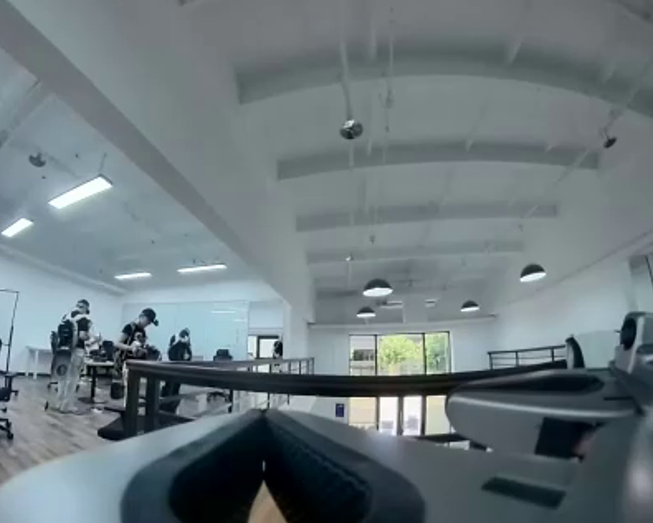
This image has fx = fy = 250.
* **sensor-to-spot at (298, 123) distance:** 9.4 feet.
* **sensor-to-spot at (404, 126) distance:** 10.1 feet.
* **sensor-to-spot at (476, 224) distance:** 16.9 feet.
* **sensor-to-spot at (91, 268) distance:** 14.1 feet.
* **sensor-to-spot at (212, 196) distance:** 5.7 feet.
